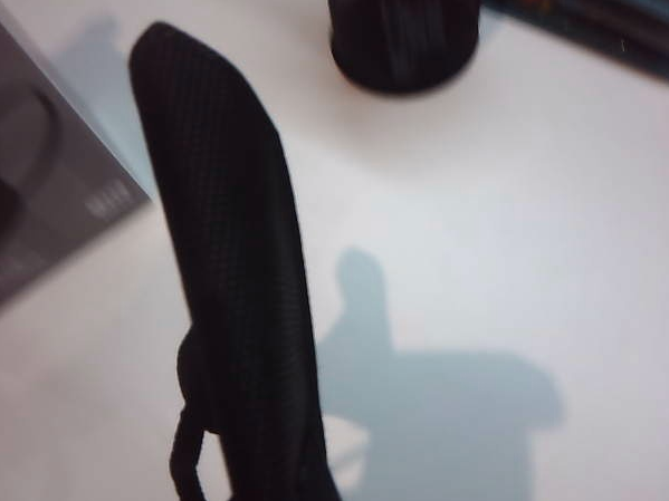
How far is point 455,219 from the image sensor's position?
0.24m

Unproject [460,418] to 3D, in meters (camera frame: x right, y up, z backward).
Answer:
(0.051, -0.068, -0.205)

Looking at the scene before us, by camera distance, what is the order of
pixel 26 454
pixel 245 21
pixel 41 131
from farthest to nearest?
pixel 245 21, pixel 26 454, pixel 41 131

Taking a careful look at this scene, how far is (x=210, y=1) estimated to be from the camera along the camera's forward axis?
0.31 meters

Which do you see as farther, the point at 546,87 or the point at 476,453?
the point at 546,87

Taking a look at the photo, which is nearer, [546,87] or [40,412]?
[40,412]

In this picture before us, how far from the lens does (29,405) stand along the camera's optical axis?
0.750 feet

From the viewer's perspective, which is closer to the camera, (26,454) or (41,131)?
(41,131)

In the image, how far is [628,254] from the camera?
221 millimetres

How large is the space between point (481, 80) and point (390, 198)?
3.24 inches

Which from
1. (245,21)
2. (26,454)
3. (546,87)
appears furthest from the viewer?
(245,21)

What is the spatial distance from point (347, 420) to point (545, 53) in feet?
0.69

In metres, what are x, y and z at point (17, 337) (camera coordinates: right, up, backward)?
(-0.149, -0.041, -0.241)

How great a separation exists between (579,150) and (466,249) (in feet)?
0.25

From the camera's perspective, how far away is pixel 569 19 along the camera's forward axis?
26.7cm

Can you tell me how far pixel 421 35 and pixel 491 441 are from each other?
188mm

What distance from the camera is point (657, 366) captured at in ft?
0.67

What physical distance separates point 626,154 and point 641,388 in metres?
0.11

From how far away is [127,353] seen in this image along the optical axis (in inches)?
9.14

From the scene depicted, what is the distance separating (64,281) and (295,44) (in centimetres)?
17.5

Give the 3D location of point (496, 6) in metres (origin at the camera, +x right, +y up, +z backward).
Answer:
(0.089, 0.134, -0.278)

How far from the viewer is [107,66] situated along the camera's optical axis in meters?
0.30

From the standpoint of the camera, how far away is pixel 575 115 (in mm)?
250
